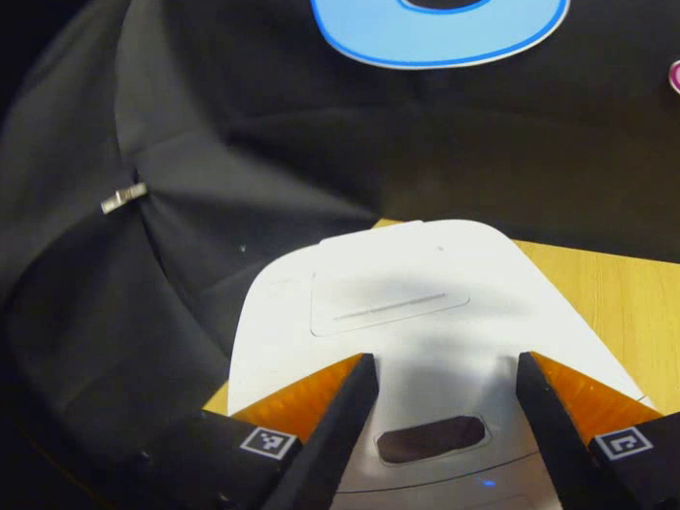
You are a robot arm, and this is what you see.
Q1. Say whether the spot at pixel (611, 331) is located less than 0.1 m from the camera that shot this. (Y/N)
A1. N.

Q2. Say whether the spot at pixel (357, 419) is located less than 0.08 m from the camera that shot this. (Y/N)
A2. N.

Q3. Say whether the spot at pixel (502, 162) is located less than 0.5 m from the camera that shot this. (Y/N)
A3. Y.

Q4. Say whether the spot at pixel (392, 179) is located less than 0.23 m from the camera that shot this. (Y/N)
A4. N.

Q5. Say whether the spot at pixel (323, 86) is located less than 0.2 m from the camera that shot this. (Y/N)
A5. N.

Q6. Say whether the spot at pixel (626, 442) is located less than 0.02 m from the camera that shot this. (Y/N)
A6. N.

